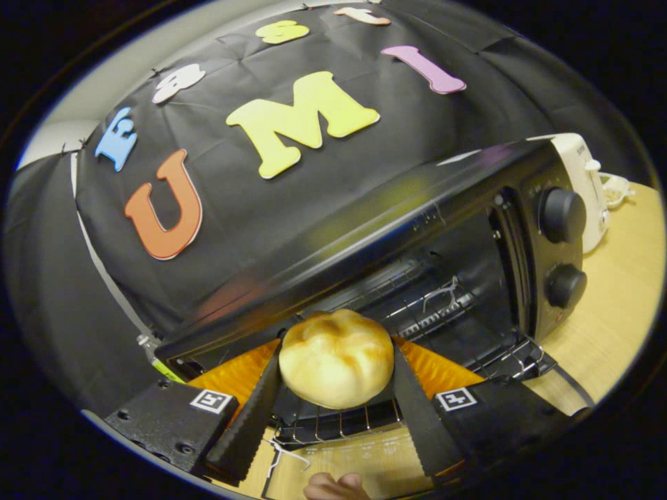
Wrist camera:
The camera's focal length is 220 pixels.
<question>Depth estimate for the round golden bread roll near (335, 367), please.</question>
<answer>Approximately 9.7 cm.</answer>
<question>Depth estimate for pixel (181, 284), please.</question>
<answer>Approximately 45.5 cm.</answer>
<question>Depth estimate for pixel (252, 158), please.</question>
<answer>Approximately 43.5 cm.</answer>
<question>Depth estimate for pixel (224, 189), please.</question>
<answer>Approximately 43.9 cm.</answer>
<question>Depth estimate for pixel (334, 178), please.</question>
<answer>Approximately 43.6 cm.</answer>
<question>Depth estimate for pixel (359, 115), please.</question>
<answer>Approximately 42.0 cm.</answer>
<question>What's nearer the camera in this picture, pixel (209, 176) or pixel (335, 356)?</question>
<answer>Pixel (335, 356).</answer>
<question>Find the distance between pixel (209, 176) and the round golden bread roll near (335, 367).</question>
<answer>Approximately 51.9 cm.</answer>
